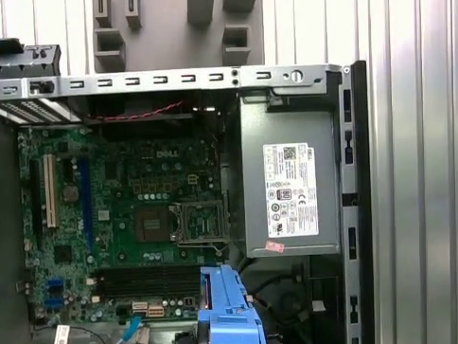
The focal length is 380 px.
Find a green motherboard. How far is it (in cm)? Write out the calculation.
Location: (125, 216)
Edges: (24, 227), (225, 218)
Apparent size = sqrt((225 - 24)**2 + (227 - 218)**2) = 201 px
Real size ~ 24.1 cm
Distance from the camera = focal length * real size / apparent size = 380 * 24.1 / 201 = 45.6 cm
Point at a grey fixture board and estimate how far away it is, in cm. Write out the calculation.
Location: (163, 41)
Edges: (93, 28), (262, 24)
Apparent size = sqrt((262 - 93)**2 + (28 - 24)**2) = 169 px
Real size ~ 20.5 cm
Distance from the camera = focal length * real size / apparent size = 380 * 20.5 / 169 = 46.1 cm
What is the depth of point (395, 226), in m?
0.47
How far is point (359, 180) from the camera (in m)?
0.30
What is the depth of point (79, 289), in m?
0.45
